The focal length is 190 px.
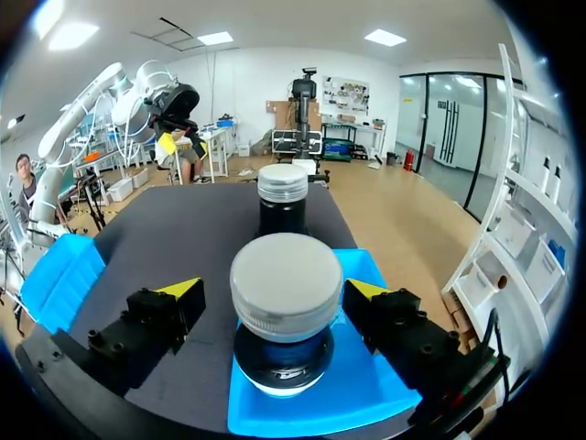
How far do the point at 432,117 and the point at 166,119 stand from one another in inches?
166.70

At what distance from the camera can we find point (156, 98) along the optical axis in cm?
31.4

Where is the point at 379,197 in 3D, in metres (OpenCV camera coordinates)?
(1.277, -0.216, 2.303)

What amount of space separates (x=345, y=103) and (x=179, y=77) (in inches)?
149.35

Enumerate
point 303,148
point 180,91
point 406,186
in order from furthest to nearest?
1. point 406,186
2. point 303,148
3. point 180,91

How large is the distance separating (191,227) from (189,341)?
280 millimetres

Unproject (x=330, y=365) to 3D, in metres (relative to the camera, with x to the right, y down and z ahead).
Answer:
(0.059, 0.181, 0.174)

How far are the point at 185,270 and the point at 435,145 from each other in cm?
415.5

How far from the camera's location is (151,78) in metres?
0.314

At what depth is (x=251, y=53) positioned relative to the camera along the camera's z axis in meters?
2.988

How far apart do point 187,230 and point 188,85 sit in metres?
0.331

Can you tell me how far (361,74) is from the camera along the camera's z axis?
10.492 ft

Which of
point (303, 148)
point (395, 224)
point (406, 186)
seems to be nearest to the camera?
point (395, 224)

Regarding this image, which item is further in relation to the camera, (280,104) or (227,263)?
(280,104)

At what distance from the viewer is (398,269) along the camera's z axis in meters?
1.271

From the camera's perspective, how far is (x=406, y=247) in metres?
1.473

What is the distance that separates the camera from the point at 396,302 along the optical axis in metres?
0.062

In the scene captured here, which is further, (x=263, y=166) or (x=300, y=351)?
(x=263, y=166)

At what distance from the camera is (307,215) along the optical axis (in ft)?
1.572

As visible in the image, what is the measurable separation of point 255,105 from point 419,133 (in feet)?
11.606

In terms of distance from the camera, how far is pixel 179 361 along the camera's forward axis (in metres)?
0.167

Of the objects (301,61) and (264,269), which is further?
(301,61)

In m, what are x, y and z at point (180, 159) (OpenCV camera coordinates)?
(-1.230, -0.671, 2.068)
